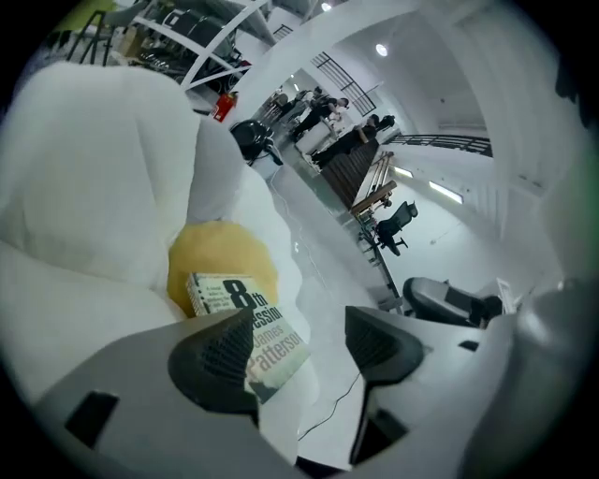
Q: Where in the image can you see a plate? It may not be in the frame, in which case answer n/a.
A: n/a
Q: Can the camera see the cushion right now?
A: yes
